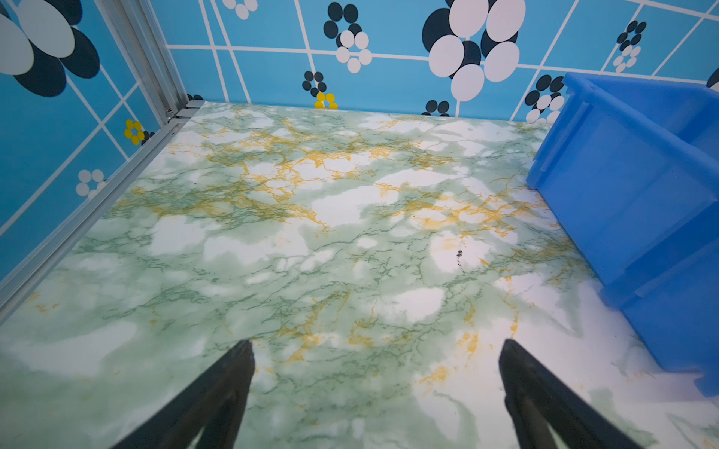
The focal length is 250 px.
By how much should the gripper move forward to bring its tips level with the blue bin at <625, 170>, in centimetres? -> 12.9 centimeters along the approach axis.
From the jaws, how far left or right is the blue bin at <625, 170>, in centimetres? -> 20.5 centimeters to the right, roughly.
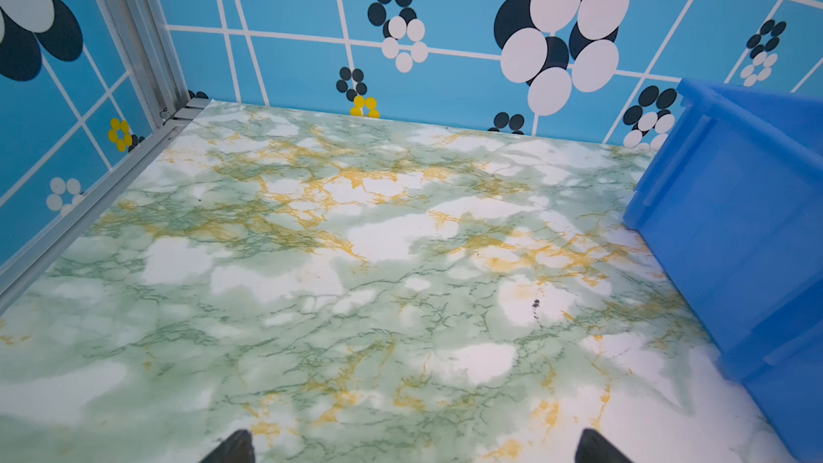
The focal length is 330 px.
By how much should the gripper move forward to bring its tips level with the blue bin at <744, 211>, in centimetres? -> 13.8 centimeters along the approach axis.
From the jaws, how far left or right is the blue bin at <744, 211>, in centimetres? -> 21.7 centimeters to the right, roughly.
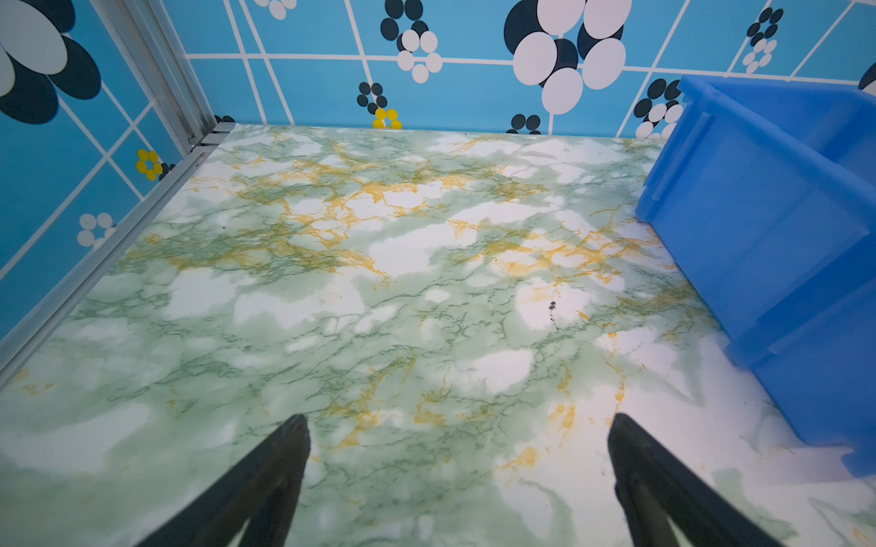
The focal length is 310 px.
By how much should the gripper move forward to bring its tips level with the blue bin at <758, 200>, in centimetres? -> 12.5 centimeters along the approach axis.
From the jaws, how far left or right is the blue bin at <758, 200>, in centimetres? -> 19.6 centimeters to the right, roughly.
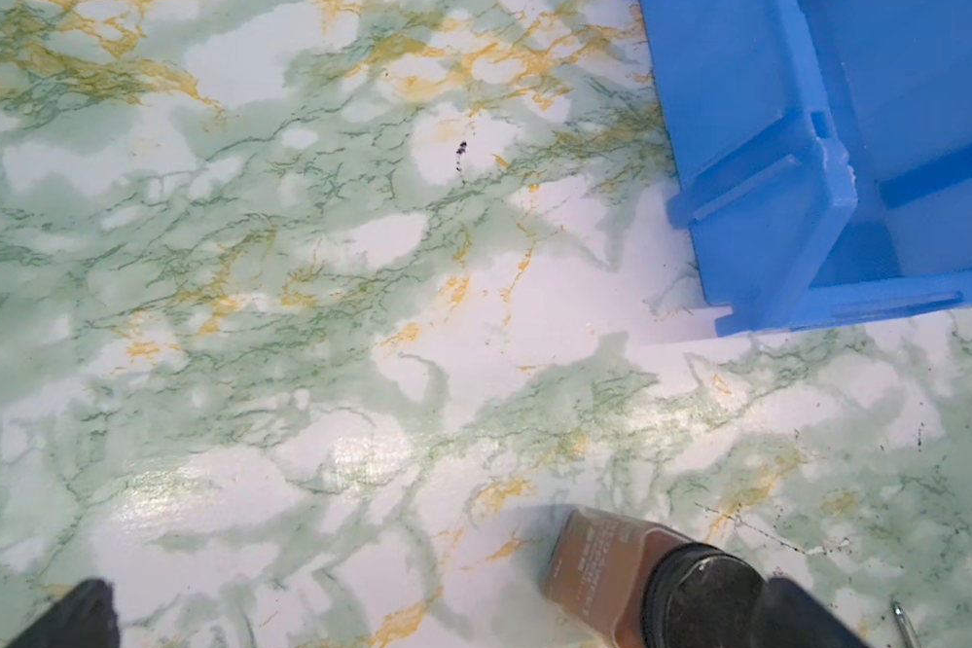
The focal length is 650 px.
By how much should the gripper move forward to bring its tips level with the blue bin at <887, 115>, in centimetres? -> 31.0 centimeters along the approach axis.
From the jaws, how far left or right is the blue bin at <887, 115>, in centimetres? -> 27.5 centimeters to the right, roughly.
